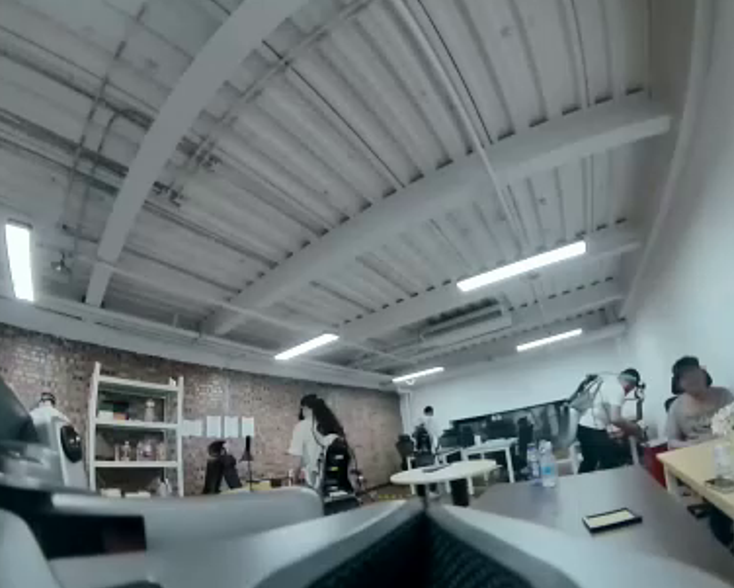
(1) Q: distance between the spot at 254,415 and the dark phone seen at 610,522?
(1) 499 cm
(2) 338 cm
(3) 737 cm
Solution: (1) 499 cm
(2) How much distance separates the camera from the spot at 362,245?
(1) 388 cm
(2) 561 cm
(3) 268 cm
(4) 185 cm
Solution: (3) 268 cm
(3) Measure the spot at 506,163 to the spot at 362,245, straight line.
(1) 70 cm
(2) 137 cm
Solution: (2) 137 cm
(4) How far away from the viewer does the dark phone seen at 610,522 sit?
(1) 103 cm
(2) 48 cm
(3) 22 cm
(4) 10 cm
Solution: (2) 48 cm
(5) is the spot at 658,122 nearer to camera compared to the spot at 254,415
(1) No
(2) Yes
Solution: (2) Yes
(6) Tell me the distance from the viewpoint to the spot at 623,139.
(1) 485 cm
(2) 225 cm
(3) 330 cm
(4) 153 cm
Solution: (4) 153 cm
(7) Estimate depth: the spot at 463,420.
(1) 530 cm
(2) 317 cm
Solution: (1) 530 cm
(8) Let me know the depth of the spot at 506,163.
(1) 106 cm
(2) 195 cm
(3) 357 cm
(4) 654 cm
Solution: (2) 195 cm
